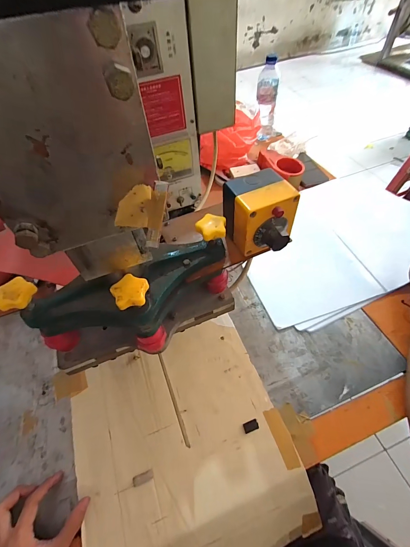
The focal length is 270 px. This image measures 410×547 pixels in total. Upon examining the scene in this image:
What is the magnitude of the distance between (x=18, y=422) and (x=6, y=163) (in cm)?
44.9

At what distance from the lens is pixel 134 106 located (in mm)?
165

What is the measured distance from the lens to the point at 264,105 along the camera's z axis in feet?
2.656

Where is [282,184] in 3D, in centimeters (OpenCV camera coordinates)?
(9.3, -10.6, 32.0)

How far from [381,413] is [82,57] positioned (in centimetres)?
53.9

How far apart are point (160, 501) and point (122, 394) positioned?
156mm

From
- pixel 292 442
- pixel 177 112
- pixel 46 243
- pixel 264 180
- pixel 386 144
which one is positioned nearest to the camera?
pixel 46 243

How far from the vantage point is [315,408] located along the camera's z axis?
0.418m

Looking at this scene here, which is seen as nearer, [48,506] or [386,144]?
[48,506]

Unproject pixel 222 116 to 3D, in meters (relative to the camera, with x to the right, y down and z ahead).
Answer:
(0.031, -0.280, 0.479)

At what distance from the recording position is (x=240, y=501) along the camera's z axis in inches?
14.24

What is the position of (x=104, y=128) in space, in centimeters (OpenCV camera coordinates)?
(-6.3, -9.1, 16.8)

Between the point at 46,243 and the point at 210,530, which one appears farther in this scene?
the point at 210,530

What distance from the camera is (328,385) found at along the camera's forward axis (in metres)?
0.437

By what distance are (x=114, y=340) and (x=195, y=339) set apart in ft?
0.539

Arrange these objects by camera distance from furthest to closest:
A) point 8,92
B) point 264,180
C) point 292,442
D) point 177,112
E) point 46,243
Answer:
point 177,112, point 292,442, point 264,180, point 46,243, point 8,92

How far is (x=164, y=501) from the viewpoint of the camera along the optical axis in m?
0.365

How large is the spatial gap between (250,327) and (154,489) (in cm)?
28.6

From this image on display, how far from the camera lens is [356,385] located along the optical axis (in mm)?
433

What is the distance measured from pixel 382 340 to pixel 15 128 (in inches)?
22.30

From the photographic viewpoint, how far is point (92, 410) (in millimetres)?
434

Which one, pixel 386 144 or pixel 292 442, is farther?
pixel 386 144

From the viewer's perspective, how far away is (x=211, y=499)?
363 mm
